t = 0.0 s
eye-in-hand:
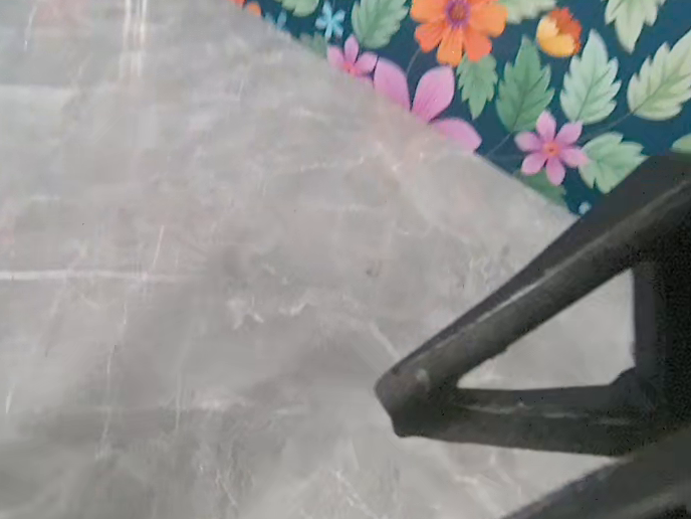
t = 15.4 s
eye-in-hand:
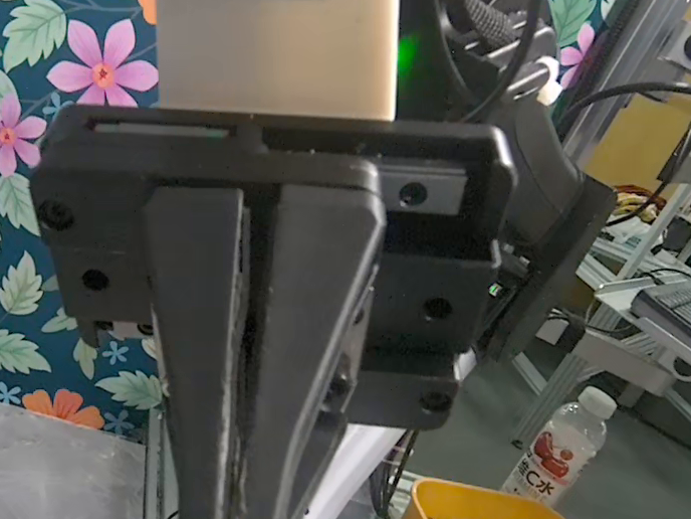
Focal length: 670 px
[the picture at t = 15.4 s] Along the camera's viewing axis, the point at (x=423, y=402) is 18.1 cm out.
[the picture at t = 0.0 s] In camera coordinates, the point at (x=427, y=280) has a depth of 51.0 cm.
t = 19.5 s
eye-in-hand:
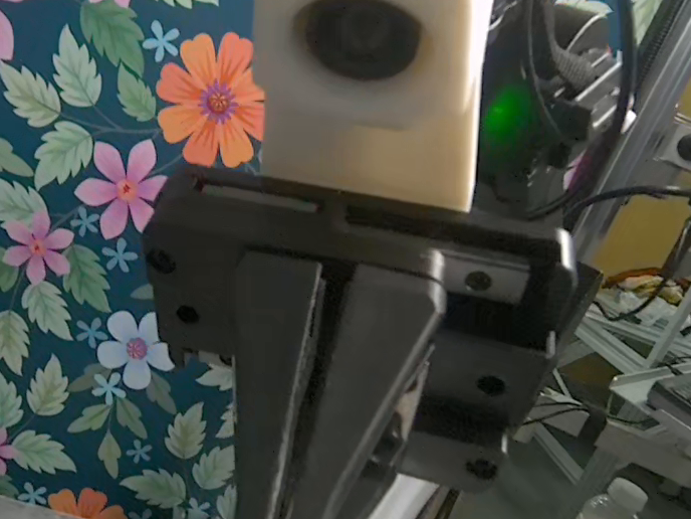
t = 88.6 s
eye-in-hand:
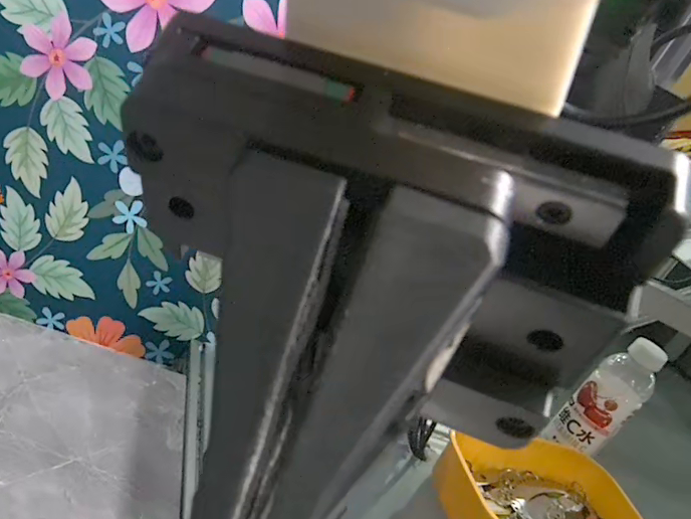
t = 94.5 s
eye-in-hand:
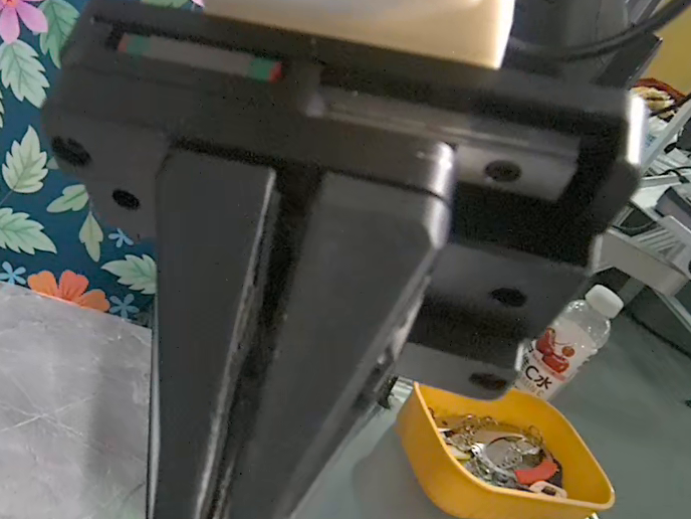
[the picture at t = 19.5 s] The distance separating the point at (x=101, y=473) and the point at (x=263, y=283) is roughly 68.8 cm.
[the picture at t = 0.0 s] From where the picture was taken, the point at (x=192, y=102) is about 56.6 cm away.
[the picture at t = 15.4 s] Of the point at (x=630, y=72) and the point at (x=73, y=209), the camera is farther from the point at (x=630, y=72).
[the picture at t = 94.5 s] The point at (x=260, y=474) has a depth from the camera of 10.5 cm.
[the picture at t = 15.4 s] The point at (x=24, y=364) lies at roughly 71.5 cm from the camera.
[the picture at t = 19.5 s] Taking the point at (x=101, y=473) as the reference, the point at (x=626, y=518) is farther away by 15.9 cm.
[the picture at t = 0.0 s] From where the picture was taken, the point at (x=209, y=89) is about 58.5 cm away.
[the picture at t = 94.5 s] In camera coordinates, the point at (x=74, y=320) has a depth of 67.1 cm.
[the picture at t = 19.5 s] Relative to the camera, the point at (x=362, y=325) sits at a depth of 14.9 cm.
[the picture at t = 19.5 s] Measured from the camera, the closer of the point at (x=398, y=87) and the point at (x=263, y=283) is the point at (x=398, y=87).
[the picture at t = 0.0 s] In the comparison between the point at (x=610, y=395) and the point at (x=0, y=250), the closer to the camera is the point at (x=610, y=395).
